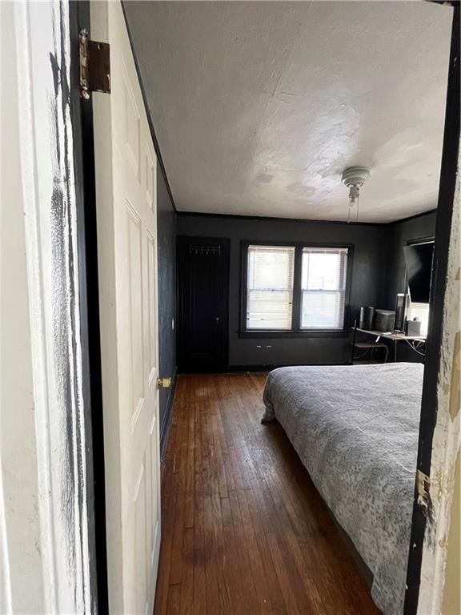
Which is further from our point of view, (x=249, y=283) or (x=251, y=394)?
(x=249, y=283)

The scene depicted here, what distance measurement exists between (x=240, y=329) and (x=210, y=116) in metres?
3.17

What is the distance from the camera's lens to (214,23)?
3.73 feet

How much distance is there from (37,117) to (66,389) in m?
0.42

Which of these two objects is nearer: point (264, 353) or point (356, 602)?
point (356, 602)

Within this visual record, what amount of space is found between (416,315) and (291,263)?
201 cm

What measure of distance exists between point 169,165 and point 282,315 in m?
2.90

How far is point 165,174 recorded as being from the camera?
266cm

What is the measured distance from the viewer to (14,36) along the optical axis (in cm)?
35

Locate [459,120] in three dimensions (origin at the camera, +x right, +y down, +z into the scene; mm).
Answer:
(492, -401, 583)

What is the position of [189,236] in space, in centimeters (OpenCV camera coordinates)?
(-64, -109, 419)

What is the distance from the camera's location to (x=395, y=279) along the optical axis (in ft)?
14.6

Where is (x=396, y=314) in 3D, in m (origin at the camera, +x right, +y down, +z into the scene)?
(2.62, 0.11, 4.27)

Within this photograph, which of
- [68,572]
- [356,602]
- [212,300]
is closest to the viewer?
[68,572]

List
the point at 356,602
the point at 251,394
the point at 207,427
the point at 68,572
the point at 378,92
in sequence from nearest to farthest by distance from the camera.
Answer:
1. the point at 68,572
2. the point at 356,602
3. the point at 378,92
4. the point at 207,427
5. the point at 251,394

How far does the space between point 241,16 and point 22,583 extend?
1761 millimetres

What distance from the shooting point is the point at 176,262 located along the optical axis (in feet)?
13.6

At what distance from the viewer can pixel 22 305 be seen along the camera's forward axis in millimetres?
370

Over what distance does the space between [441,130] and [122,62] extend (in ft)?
6.96

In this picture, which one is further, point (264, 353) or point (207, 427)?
point (264, 353)

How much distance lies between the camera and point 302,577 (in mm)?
1356

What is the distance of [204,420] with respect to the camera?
9.48ft

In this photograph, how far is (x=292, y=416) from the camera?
7.04 feet
